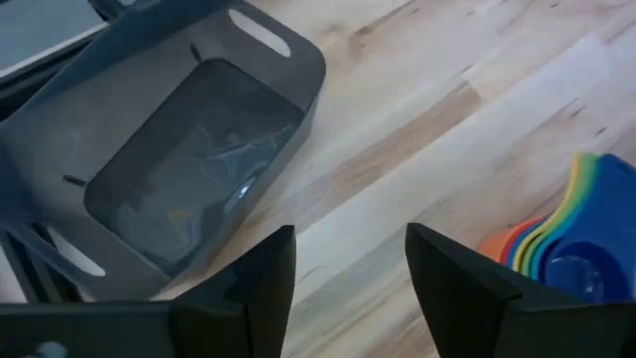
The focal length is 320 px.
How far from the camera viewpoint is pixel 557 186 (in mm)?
291

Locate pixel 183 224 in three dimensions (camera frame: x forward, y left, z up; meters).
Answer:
(0.254, 0.108, -0.032)

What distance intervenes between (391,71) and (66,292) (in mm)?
325

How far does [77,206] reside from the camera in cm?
24.4

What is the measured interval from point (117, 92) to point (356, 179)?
20.8cm

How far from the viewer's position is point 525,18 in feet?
1.134

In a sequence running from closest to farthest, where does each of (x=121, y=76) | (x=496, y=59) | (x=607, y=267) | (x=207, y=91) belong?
(x=607, y=267)
(x=121, y=76)
(x=207, y=91)
(x=496, y=59)

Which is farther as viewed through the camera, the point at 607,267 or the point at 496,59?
the point at 496,59

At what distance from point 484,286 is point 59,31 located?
38.3cm

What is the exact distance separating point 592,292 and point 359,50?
27.0 centimetres

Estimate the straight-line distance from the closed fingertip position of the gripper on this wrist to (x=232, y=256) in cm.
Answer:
16.6

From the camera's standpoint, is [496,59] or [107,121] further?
[496,59]

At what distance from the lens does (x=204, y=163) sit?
0.885 feet

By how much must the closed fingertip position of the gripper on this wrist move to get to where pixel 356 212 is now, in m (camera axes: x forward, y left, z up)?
(0.161, -0.020, -0.005)

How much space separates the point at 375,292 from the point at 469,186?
0.126 metres

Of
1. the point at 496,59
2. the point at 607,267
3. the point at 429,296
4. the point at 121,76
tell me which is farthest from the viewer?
the point at 496,59

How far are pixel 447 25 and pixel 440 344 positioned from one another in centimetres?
34.3

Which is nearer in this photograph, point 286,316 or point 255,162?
point 286,316

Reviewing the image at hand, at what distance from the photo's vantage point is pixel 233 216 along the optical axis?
0.235 metres

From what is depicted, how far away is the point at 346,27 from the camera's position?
1.070ft

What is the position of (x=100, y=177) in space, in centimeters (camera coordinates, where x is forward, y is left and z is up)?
(25.7, 17.7, 0.5)

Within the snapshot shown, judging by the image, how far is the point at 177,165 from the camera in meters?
0.267

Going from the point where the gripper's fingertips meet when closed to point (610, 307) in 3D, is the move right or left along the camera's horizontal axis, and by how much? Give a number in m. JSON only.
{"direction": "right", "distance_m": 0.025}

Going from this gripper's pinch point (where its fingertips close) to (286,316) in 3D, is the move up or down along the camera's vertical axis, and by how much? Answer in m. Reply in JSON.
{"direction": "down", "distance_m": 0.018}

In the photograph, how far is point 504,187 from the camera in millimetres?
287

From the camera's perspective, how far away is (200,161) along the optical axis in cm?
27.0

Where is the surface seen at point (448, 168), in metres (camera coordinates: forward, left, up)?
(0.288, -0.115, 0.013)
